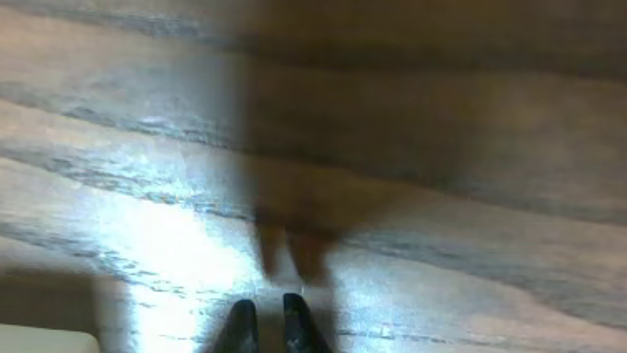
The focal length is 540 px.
Find the depth of the surface at x=80, y=83.
0.095m

How far away does the surface at x=186, y=52 sit from the point where this was shot?
0.093m

I need the actual distance from the surface at x=160, y=183 to the surface at x=365, y=2, not the on-screen one.
0.050m

Say the depth of the surface at x=160, y=183.
0.102m

Range to the surface at x=75, y=246?
0.107m

Can you tell how far the surface at x=365, y=2 is from the camera?
0.089m

How far back from the lens is the surface at x=14, y=337?
0.111m

